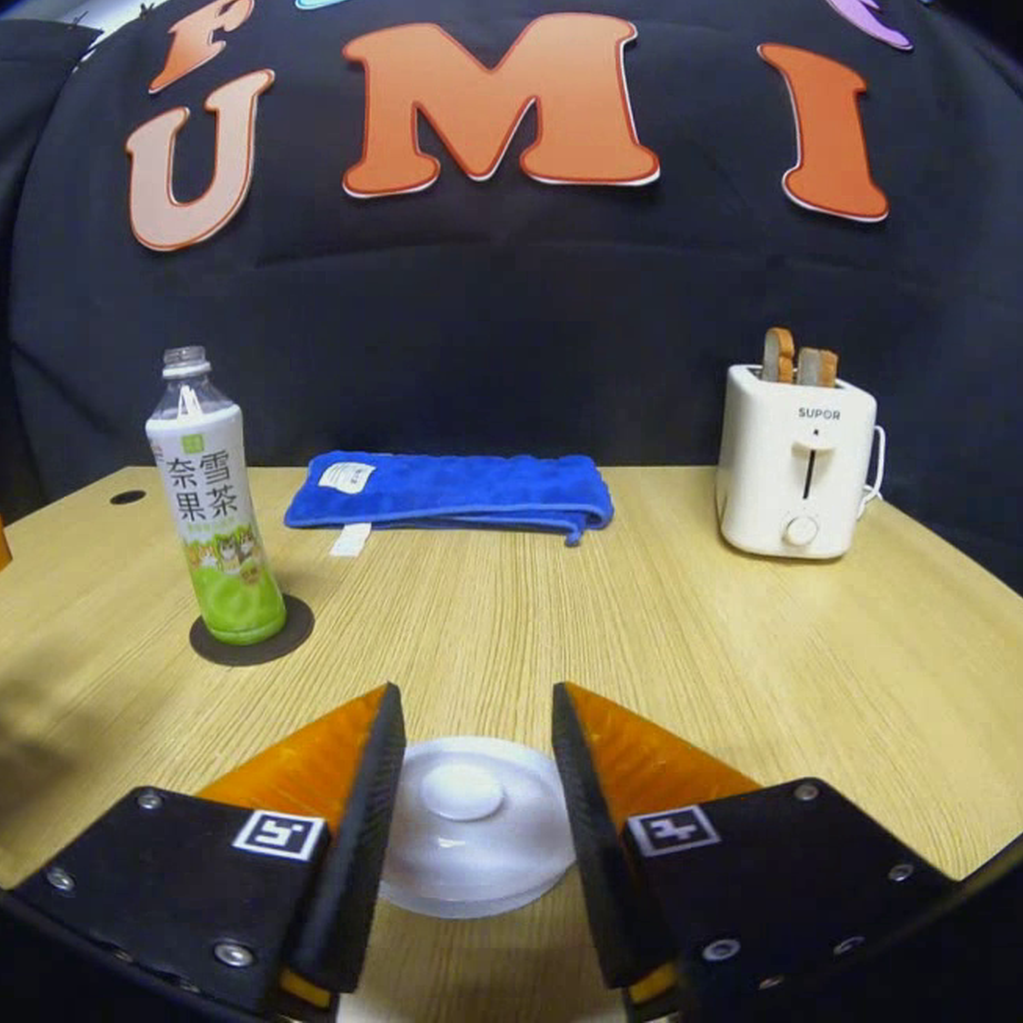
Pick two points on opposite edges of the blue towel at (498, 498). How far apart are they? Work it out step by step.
True span ~ 34.5 cm
Edge pixels: (297, 494), (610, 501)
Apparent span = sqrt((610 - 297)**2 + (501 - 494)**2) = 313 px
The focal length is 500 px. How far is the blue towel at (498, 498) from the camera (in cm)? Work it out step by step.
Distance = focal length * true span / apparent span = 500 * 34.5 / 313 = 55.1 cm
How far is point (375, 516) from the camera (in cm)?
51.2
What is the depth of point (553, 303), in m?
0.562
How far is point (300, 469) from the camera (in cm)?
71.7
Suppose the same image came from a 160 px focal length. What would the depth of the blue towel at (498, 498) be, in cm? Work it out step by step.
Distance = focal length * true span / apparent span = 160 * 34.5 / 313 = 17.6 cm
